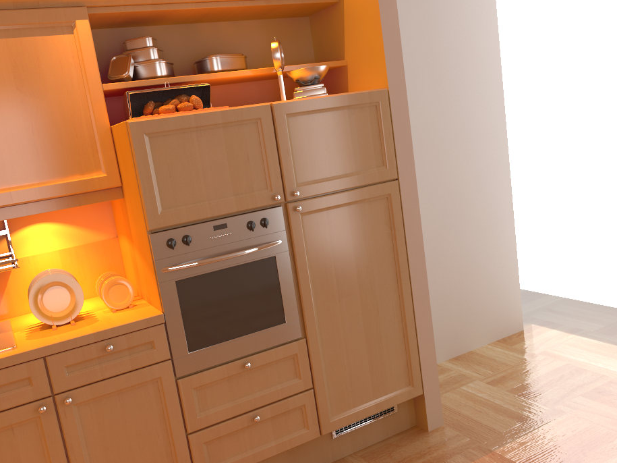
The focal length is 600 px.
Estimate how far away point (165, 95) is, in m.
2.410
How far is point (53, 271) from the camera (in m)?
2.468
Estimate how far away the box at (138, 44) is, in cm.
265.0
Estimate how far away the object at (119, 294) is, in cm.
247.3
